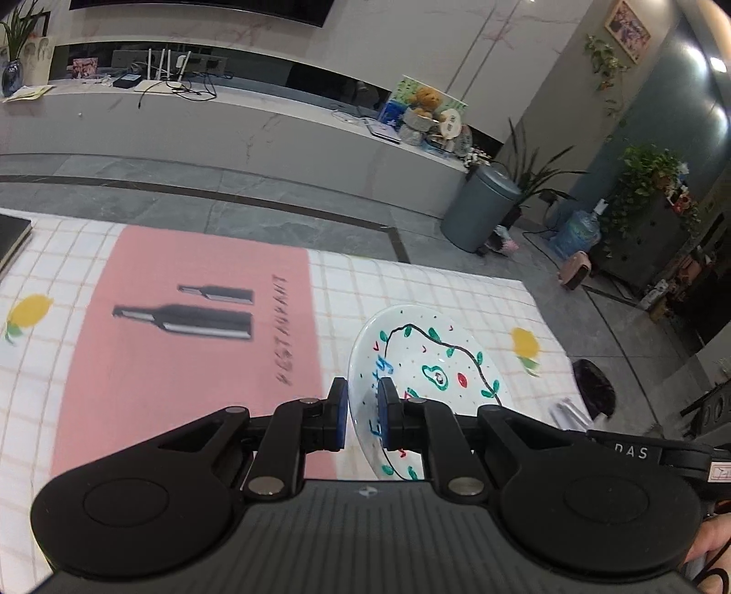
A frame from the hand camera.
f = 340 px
Could you check if the spot at (336, 442) is closer to the camera than 0.2 m? -> Yes
From where this photo was taken, how far away is the painted plate at (439, 366)? Measure in metres. Round it. -> 0.20 m, roughly.
For my depth test, please say which of the spot at (297, 475) and the spot at (589, 85) is the farther object. -> The farther one is the spot at (589, 85).
